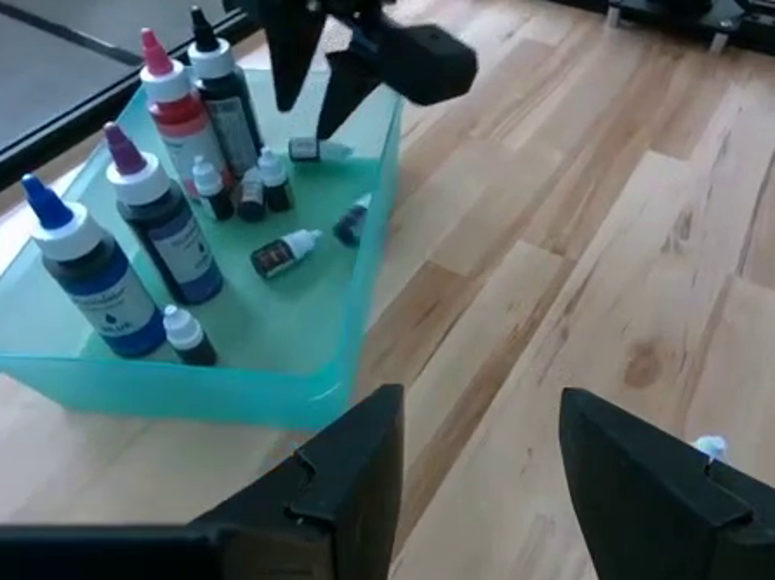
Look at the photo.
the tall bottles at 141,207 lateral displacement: Left by 0.165 meters.
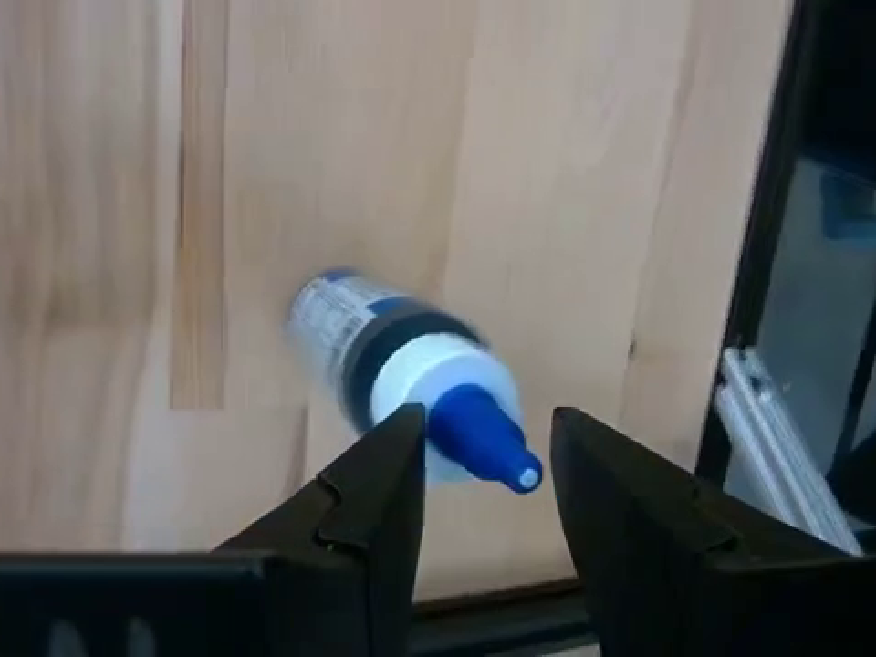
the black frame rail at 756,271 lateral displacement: Right by 0.133 meters.
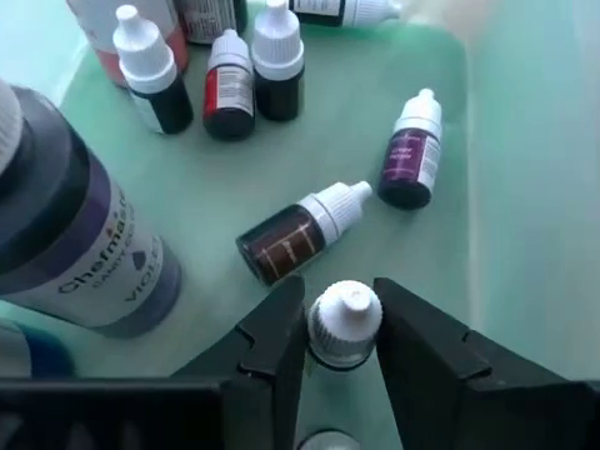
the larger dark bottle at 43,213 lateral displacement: Left by 0.058 meters.
